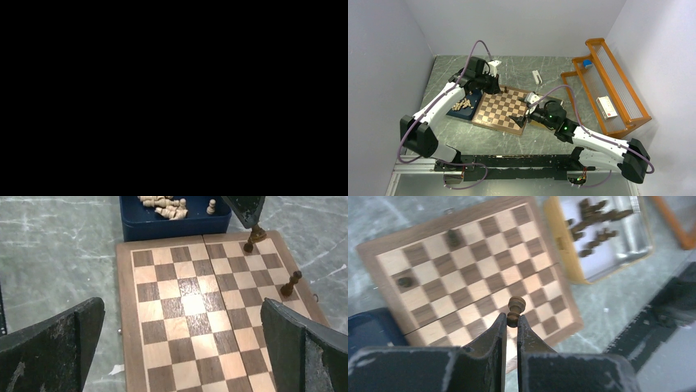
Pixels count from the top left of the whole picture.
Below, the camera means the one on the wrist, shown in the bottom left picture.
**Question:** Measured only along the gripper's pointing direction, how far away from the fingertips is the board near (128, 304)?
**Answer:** ~125 millimetres

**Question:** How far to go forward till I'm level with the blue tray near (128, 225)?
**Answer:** ~243 millimetres

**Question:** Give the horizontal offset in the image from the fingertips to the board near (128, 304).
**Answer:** left 83 millimetres

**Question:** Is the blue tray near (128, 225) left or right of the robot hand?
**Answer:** left

